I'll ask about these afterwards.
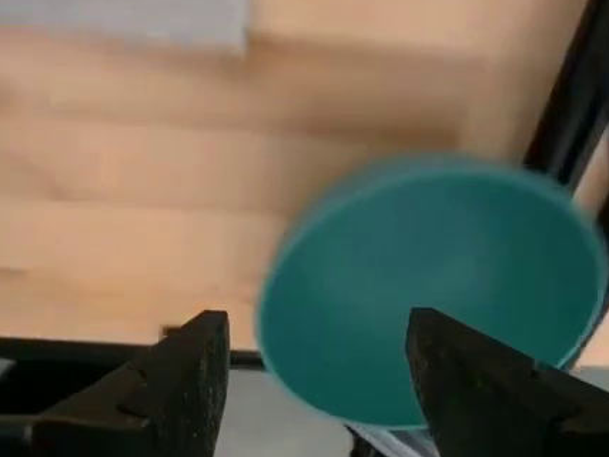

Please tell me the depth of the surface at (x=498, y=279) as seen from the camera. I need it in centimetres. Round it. About 24 centimeters.
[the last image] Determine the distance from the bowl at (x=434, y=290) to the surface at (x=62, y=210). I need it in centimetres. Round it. Estimated: 20 centimeters.
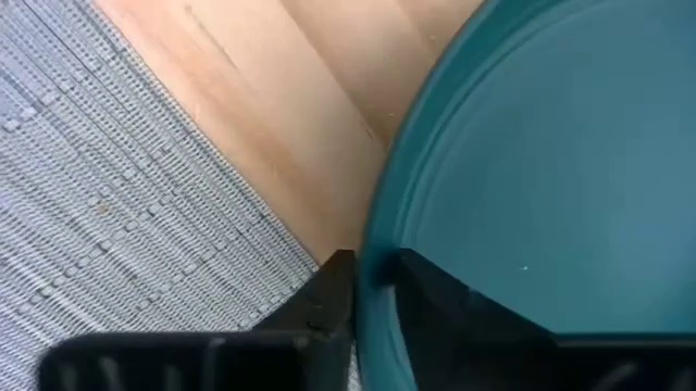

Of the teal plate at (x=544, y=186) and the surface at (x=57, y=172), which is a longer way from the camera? The teal plate at (x=544, y=186) sits farther back.
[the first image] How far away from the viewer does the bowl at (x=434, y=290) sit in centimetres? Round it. Approximately 26 centimeters.
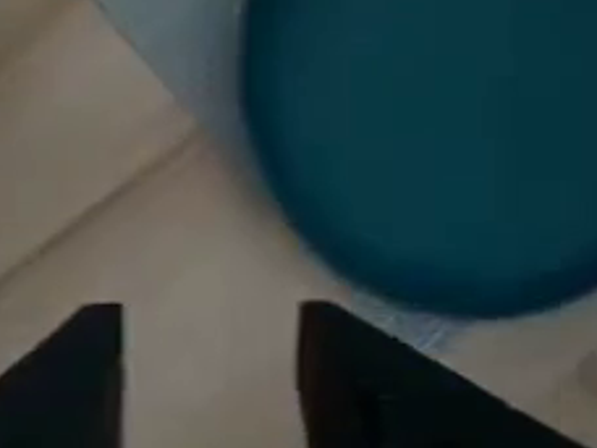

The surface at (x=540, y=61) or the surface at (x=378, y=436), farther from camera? The more distant is the surface at (x=540, y=61).
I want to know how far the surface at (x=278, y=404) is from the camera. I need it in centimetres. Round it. About 36 centimeters from the camera.
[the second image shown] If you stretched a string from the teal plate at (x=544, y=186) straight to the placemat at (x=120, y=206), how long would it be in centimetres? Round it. It's about 14 centimeters.
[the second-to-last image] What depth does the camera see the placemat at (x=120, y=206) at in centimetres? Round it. About 10 centimeters from the camera.
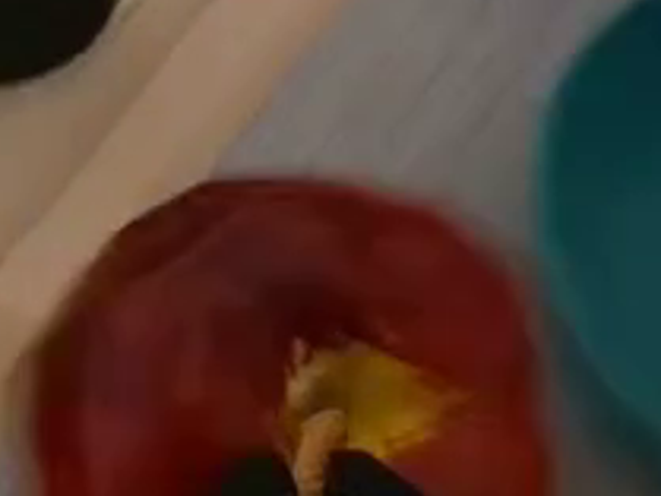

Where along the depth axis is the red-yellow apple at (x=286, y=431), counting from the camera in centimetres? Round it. Depth: 11 centimeters.
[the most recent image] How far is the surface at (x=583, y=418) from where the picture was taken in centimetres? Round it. The depth is 29 centimeters.
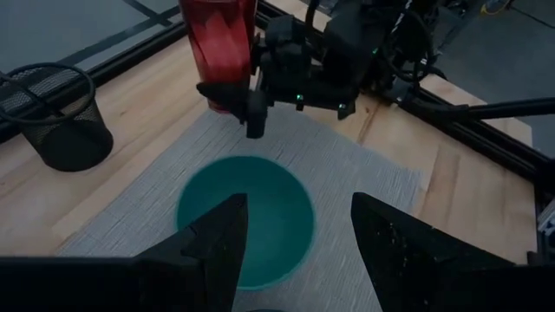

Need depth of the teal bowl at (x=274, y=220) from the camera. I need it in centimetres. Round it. 36 centimeters from the camera.
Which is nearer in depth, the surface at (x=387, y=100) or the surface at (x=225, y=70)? It looks like the surface at (x=225, y=70) is nearer.
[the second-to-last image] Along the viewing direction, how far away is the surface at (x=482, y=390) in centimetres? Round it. It's 11 centimeters away.
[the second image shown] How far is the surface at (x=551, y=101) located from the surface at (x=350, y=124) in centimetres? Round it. Estimated: 7 centimeters.
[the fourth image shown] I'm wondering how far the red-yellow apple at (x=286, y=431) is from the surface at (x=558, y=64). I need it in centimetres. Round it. Around 26 centimeters.
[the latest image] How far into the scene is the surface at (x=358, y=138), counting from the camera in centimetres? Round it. The depth is 50 centimeters.
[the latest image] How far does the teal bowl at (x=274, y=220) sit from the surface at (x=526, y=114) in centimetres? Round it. It comes to 46 centimeters.
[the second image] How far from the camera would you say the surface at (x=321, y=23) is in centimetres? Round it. It's 10 centimeters away.
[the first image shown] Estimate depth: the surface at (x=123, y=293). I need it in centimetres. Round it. Close to 26 centimeters.
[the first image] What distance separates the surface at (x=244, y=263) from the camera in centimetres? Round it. The surface at (x=244, y=263) sits about 26 centimeters away.
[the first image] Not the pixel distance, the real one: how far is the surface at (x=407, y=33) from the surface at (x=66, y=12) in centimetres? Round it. Roughly 14 centimeters in a straight line.
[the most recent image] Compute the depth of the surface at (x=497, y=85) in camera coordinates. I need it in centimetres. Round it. 246 centimeters from the camera.
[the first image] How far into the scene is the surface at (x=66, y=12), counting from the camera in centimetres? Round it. Around 18 centimeters.
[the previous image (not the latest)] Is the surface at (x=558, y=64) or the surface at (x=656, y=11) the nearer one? I'd say the surface at (x=656, y=11).
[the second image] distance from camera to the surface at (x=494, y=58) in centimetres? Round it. Its depth is about 10 centimeters.
